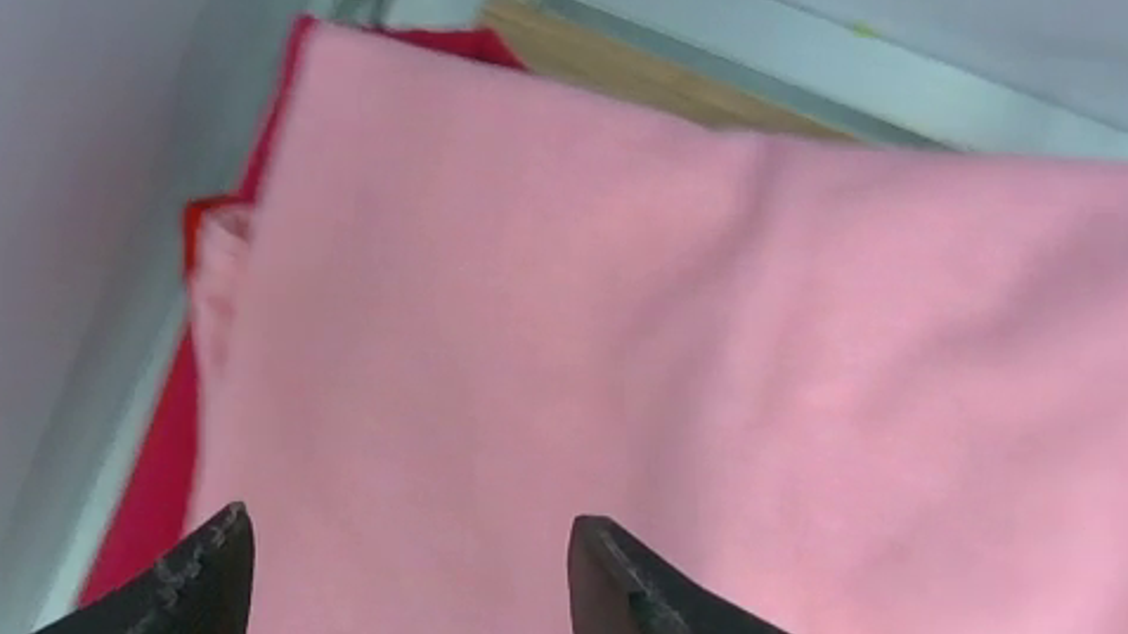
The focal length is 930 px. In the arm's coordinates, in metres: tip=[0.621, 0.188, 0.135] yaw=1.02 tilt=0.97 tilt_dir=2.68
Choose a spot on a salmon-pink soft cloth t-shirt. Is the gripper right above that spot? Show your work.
Salmon-pink soft cloth t-shirt: at (871, 382)
Going straight down, the gripper lands at: (452, 526)
Gap right in the picture ≈ 0.091 m
Gap up in the picture ≈ 0.031 m
Picture right, in the arm's axes = (cos(yaw), sin(yaw)) = (cos(1.02), sin(1.02)) = (0.523, 0.852)
Picture up, in the arm's axes = (-sin(yaw), cos(yaw)) = (-0.852, 0.523)
Move = gap right · picture right + gap up · picture up = 0.091 · (0.523, 0.852) + 0.031 · (-0.852, 0.523) = (0.021, 0.094) m
New position = tip + move = (0.621, 0.188) + (0.021, 0.094) = (0.642, 0.282) m
Length of the move = √(0.021² + 0.094²) = 0.096 m
Lined up (within 0.02 m)? 0.096 ≥ 0.02, so no
